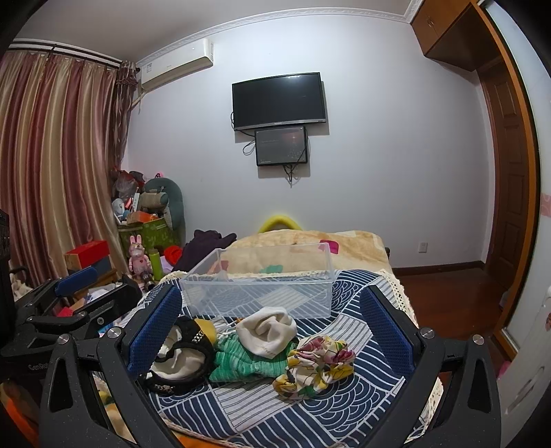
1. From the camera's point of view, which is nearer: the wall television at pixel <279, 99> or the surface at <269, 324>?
surface at <269, 324>
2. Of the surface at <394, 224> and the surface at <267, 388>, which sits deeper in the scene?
surface at <394, 224>
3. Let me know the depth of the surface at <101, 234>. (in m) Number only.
1.45
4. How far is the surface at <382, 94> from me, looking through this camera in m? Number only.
1.29
